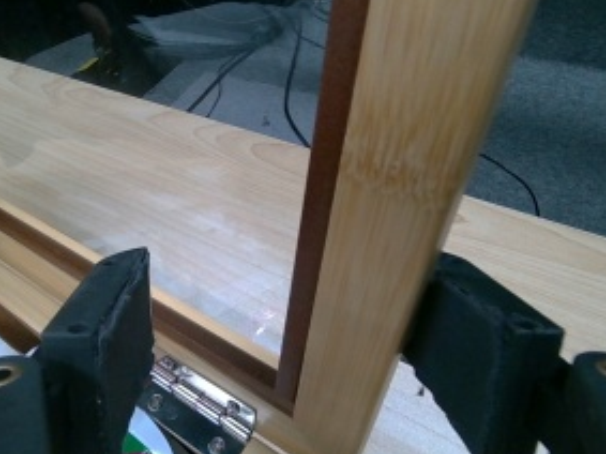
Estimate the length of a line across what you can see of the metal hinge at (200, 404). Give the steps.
Physical size ~ 1.9 cm
Edges: (180, 436), (214, 383)
Size in the image = sqrt((214 - 180)**2 + (436 - 383)**2) = 63 px
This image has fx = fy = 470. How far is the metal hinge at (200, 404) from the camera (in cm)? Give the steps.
Distance = focal length * physical size / size in the image = 470 * 1.9 / 63 = 14.2 cm
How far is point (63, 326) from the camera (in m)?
0.070
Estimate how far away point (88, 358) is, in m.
0.067
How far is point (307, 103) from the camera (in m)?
1.377
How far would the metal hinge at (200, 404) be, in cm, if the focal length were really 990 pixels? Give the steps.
Distance = focal length * physical size / size in the image = 990 * 1.9 / 63 = 29.9 cm
